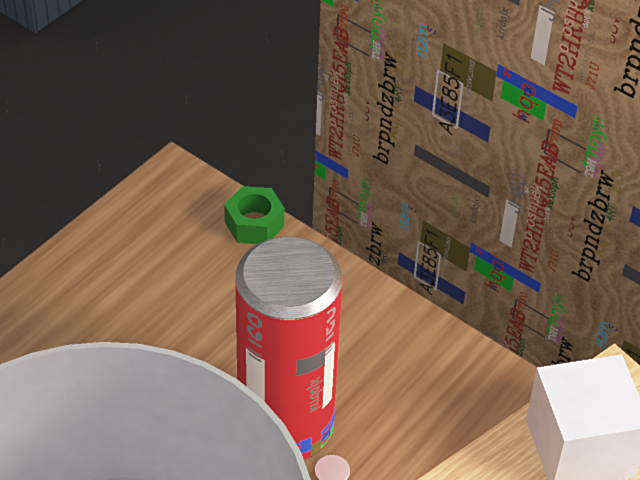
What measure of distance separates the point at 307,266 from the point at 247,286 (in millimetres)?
32

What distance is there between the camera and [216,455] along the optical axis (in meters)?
0.805

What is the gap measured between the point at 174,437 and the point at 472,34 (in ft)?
1.208

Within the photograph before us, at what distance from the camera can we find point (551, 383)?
839 millimetres

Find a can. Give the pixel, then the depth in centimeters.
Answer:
(291,334), 77.0 centimeters

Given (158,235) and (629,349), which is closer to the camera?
(158,235)

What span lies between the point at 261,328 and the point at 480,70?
345mm

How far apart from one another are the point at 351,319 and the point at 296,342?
155 mm

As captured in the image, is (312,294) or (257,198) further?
(257,198)

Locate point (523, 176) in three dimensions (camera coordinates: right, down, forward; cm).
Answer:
(14.0, -4.4, 108.3)

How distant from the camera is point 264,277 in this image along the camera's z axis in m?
0.772

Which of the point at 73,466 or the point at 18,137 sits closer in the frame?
the point at 73,466

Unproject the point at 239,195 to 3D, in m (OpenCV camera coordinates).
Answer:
(-0.050, -0.027, 0.968)

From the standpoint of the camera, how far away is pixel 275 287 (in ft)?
2.520

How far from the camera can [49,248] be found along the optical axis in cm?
95.7

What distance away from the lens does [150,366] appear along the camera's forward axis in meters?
0.772

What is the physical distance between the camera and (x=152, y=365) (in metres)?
0.771

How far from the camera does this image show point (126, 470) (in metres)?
0.840
